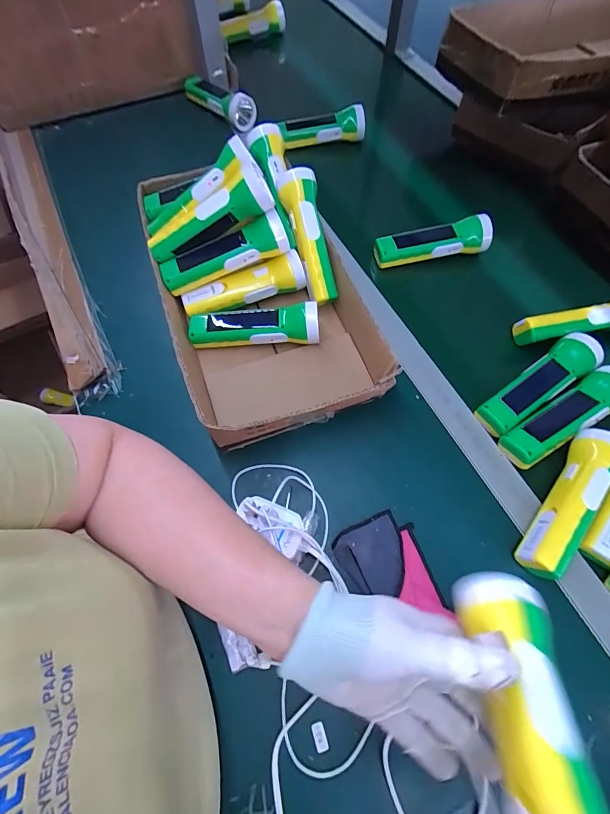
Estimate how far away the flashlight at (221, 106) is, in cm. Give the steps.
Endpoints: (187, 78), (255, 123)
Actual size ≈ 15.5 cm
Size in pixels = √((255 − 187)² + (123 − 78)²) = 82 px
Focal length ≈ 370 px
Depth = focal length × actual size ÷ size in pixels = 370 × 15.5 ÷ 82 = 69.9 cm
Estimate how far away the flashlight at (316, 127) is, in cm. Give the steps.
Endpoints: (283, 141), (365, 121)
Actual size ≈ 15.9 cm
Size in pixels = √((365 − 283)² + (141 − 121)²) = 84 px
Depth = focal length × actual size ÷ size in pixels = 370 × 15.9 ÷ 84 = 70.0 cm
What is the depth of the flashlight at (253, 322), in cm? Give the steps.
Endpoints: (187, 334), (319, 322)
Actual size ≈ 17.2 cm
Size in pixels = √((319 − 187)² + (334 − 322)²) = 133 px
Depth = focal length × actual size ÷ size in pixels = 370 × 17.2 ÷ 133 = 47.8 cm
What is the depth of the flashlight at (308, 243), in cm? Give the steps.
Endpoints: (294, 167), (319, 304)
Actual size ≈ 18.5 cm
Size in pixels = √((319 − 294)² + (304 − 167)²) = 139 px
Depth = focal length × actual size ÷ size in pixels = 370 × 18.5 ÷ 139 = 49.2 cm
